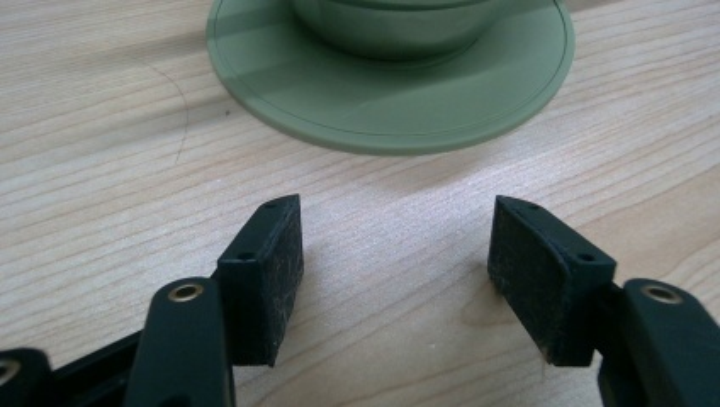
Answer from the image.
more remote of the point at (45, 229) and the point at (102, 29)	the point at (102, 29)
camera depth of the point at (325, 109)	13.5 cm
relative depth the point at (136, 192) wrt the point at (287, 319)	4.1 cm
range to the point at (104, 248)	11.1 cm
